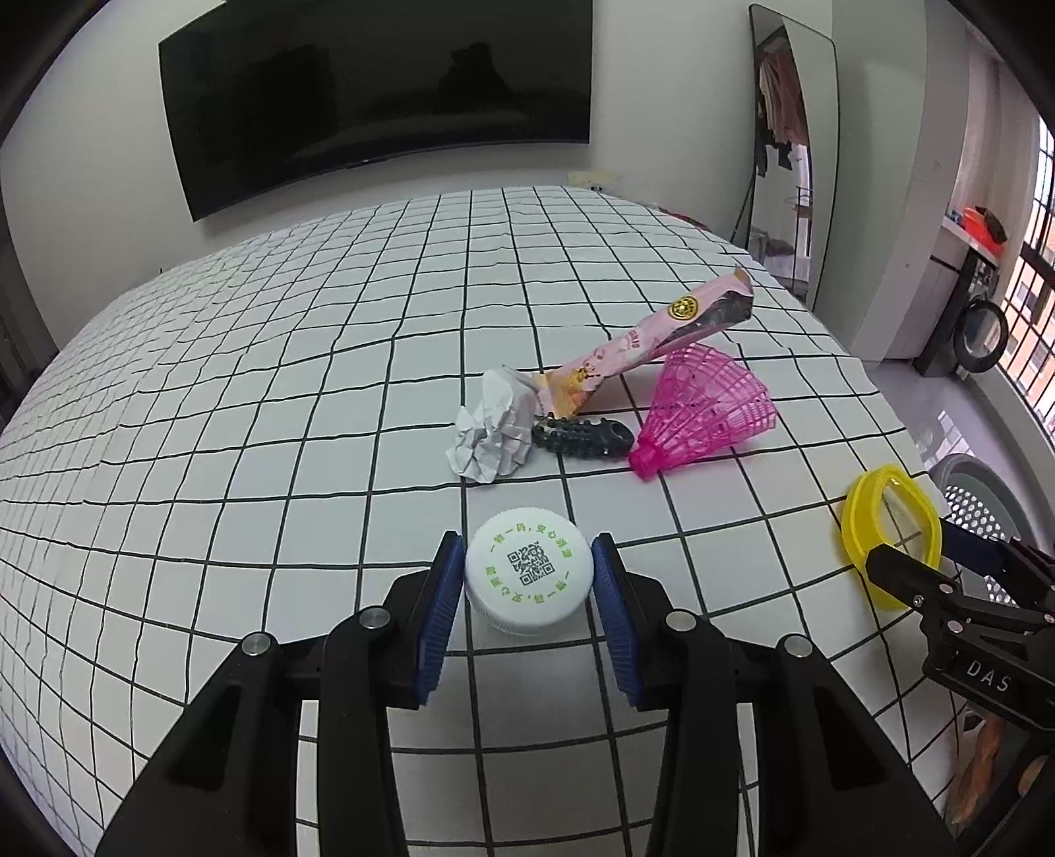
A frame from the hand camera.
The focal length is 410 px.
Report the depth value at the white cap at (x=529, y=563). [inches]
4.5 in
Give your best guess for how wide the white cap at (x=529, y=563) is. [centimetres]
3.9 cm
